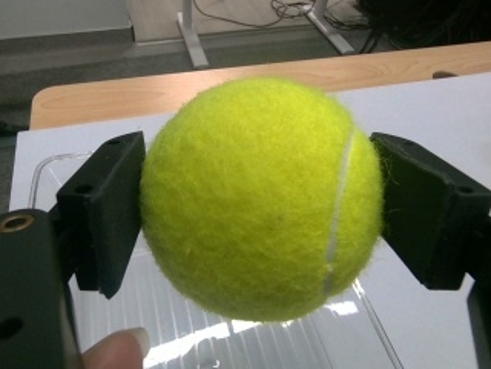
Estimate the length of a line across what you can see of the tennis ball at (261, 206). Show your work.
Physical size ≈ 5.4 cm
Edges: (261, 79), (261, 320)
Size in pixels = 320 − 79 = 241 px
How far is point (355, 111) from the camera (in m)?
0.38
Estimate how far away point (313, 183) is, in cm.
6.2
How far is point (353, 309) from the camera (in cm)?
23.5
